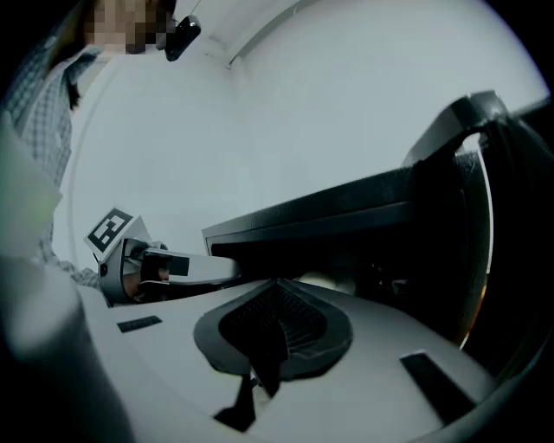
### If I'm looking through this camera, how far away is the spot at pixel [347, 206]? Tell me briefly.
From where the picture was taken, the spot at pixel [347, 206] is about 7.8 cm away.

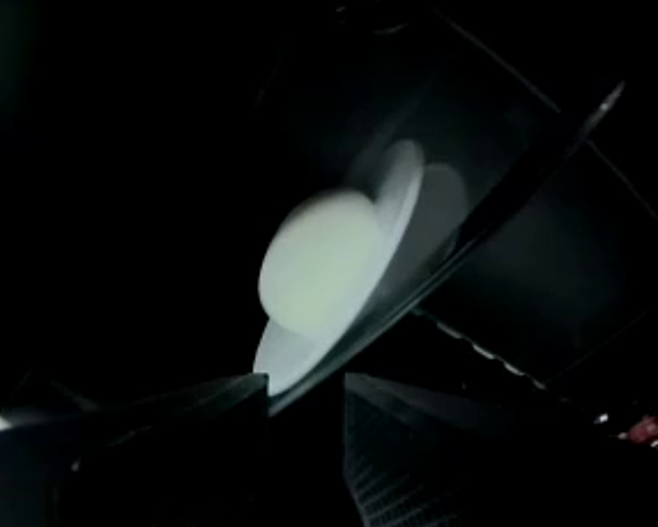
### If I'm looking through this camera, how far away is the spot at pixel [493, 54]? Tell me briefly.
From where the picture was taken, the spot at pixel [493, 54] is about 25.2 cm away.

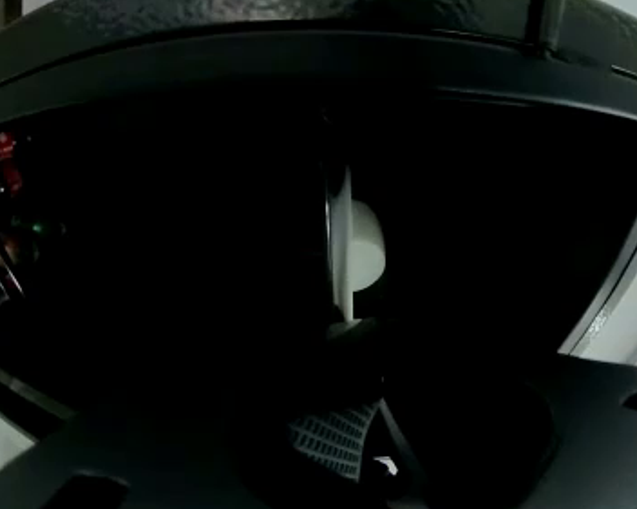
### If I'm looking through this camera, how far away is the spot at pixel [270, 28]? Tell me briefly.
From where the picture was taken, the spot at pixel [270, 28] is about 4.7 cm away.

